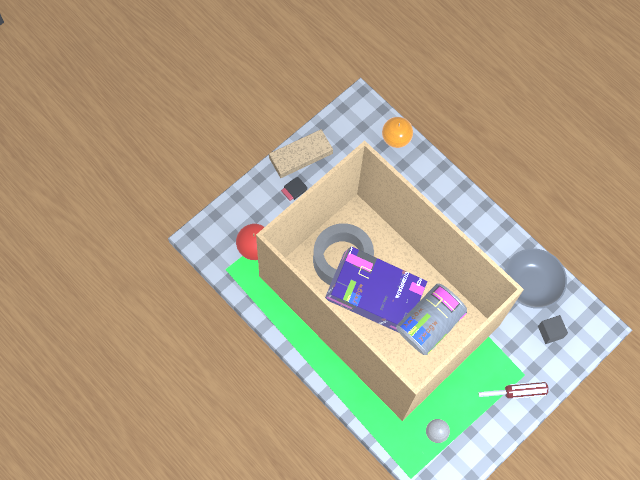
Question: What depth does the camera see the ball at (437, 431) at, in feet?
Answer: 6.2 ft

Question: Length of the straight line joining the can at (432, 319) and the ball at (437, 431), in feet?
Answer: 0.7 ft

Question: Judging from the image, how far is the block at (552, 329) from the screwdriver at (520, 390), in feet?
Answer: 0.4 ft

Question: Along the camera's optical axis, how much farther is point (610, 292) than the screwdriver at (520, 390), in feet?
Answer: 2.6 ft

